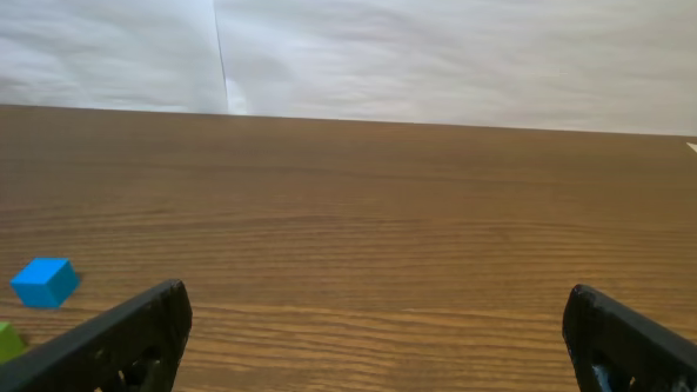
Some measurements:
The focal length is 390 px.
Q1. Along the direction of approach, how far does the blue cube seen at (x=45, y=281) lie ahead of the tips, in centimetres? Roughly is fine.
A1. 14 cm

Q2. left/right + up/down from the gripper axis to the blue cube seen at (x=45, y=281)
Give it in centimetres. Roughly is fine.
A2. left by 25 cm, then down by 13 cm

